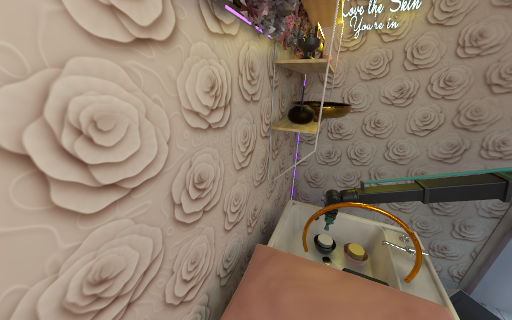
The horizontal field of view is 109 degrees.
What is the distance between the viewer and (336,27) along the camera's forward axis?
1197 mm

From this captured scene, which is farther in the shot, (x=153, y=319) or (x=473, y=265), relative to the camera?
(x=473, y=265)

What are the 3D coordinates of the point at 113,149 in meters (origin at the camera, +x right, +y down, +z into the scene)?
(-0.204, -0.015, 0.262)

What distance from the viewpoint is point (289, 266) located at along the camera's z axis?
23.95 inches

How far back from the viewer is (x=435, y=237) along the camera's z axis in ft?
4.534

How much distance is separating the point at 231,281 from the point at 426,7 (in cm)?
172.2

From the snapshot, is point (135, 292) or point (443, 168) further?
point (443, 168)

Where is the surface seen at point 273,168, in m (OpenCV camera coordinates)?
(0.100, 0.049, 1.050)

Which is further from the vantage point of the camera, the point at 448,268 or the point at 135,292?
the point at 448,268

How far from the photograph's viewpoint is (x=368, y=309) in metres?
0.486

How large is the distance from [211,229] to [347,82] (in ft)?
4.259

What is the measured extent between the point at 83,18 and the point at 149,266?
0.398m

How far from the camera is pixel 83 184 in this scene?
0.775 feet

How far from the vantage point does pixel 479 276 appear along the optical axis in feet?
4.327

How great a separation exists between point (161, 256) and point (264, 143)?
0.584 meters

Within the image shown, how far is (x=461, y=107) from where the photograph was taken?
1.087 m

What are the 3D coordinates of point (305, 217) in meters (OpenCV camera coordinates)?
(0.305, 0.354, 1.126)

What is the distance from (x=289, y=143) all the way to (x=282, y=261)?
851mm

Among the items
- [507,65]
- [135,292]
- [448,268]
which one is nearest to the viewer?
[135,292]

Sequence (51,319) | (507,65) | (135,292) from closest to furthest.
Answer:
1. (51,319)
2. (135,292)
3. (507,65)

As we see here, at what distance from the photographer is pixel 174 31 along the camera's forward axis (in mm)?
318

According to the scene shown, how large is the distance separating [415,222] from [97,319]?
73.28 inches

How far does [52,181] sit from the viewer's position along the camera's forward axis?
20.9cm
